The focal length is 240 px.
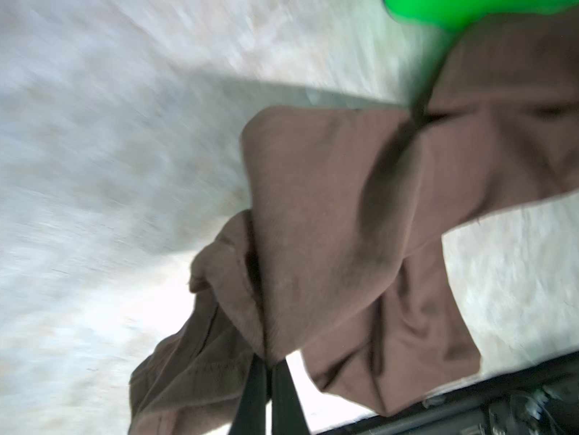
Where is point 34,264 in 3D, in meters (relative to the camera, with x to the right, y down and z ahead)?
(-0.255, 0.043, 0.217)

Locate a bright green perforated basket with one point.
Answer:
(449,11)

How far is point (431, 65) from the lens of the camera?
41.0 centimetres

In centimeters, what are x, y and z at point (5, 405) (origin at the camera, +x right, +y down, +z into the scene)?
(-26.9, 16.6, 19.8)

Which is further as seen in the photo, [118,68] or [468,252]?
[468,252]

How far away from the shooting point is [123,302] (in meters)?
0.240

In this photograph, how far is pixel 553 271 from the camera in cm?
45.3

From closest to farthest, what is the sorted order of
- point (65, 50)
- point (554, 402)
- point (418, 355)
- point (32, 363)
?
point (32, 363)
point (65, 50)
point (418, 355)
point (554, 402)

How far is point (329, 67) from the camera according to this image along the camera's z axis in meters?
0.351

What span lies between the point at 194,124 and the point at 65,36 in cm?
15.7

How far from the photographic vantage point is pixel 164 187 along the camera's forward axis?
0.867ft

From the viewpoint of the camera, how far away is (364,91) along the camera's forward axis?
1.199 ft

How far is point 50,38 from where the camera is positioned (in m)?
0.241

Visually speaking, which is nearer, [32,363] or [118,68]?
[32,363]

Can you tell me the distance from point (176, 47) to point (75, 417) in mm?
388

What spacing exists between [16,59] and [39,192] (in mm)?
133

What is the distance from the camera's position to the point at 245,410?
63 mm

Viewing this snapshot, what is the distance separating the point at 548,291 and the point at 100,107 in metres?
0.699
